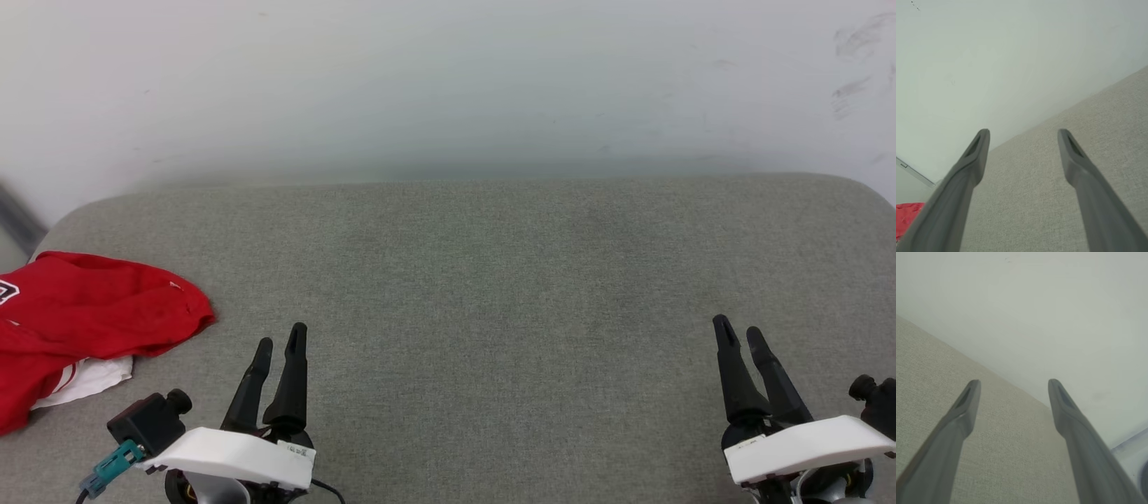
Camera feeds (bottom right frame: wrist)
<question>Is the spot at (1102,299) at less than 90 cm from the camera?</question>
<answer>yes</answer>
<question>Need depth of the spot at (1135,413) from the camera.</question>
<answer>101.3 cm</answer>
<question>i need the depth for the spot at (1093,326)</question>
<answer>66.3 cm</answer>
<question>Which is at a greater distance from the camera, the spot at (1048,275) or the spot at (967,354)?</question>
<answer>the spot at (967,354)</answer>
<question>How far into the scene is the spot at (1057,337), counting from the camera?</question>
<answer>66.5 cm</answer>
